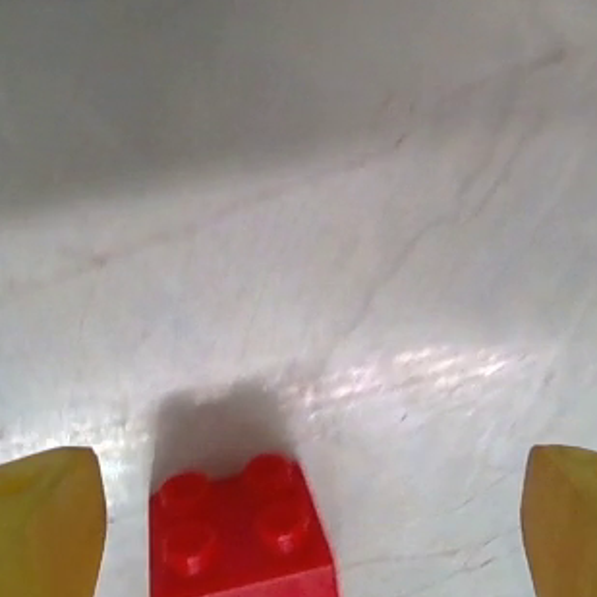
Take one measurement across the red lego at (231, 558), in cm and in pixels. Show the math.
Physical size ≈ 3.1 cm
Edge pixels: (151, 558), (331, 558)
Apparent size = 331 - 151 = 180 px
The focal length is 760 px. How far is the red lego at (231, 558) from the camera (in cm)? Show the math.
Distance from the camera = focal length * physical size / apparent size = 760 * 3.1 / 180 = 13.1 cm
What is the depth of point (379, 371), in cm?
15.6
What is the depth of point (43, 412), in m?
0.14
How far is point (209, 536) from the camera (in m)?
0.13
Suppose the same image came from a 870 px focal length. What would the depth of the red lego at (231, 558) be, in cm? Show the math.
Distance from the camera = focal length * physical size / apparent size = 870 * 3.1 / 180 = 15.0 cm
